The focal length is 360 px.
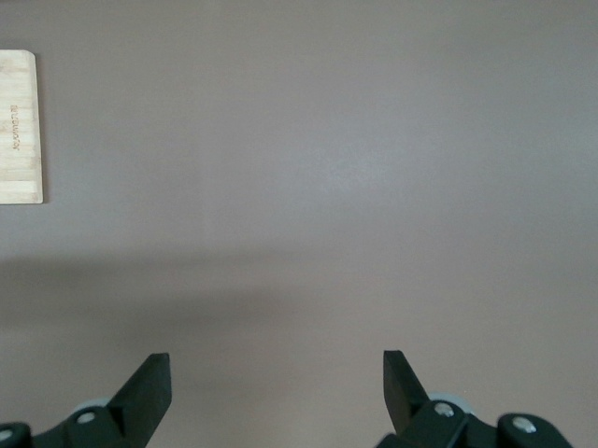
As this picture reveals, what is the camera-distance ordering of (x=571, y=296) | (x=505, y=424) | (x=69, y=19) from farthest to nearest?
1. (x=571, y=296)
2. (x=69, y=19)
3. (x=505, y=424)

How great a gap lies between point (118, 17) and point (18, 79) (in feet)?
0.605

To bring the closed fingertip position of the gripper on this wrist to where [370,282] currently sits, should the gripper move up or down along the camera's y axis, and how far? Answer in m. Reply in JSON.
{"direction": "down", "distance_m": 0.036}

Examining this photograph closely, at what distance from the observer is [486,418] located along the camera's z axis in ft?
2.057

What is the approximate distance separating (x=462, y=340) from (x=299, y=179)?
391 millimetres

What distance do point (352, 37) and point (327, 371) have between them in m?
0.557

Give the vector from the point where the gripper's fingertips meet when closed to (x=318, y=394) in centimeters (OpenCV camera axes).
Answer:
(4.0, 23.1, 45.6)

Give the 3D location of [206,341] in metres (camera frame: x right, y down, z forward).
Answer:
(-0.160, 0.196, 0.611)

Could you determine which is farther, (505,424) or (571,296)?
(571,296)

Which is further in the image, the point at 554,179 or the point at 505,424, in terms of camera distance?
the point at 554,179

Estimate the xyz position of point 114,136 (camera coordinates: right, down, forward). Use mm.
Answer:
(-305, -145, 587)

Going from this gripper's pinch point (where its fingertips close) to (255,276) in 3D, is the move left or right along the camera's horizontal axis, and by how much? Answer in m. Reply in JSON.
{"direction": "left", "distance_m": 0.066}

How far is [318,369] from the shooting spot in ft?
2.024

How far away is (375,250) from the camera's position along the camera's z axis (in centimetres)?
60.6

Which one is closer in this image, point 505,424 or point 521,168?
point 505,424

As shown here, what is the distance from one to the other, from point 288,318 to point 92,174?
403mm

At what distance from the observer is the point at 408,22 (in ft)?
1.913

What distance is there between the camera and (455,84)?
1.937 ft

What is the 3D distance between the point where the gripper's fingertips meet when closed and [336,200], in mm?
453

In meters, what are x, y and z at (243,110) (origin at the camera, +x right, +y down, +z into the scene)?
(-0.094, -0.187, 0.588)

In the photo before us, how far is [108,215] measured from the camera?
0.595 metres

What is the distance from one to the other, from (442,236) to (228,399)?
45.8 centimetres

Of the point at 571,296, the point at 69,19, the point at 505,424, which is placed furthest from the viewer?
the point at 571,296

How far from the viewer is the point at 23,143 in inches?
22.41

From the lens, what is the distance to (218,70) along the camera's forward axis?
1.914ft

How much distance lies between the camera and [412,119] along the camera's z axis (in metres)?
0.593

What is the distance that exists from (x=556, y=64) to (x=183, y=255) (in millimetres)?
693
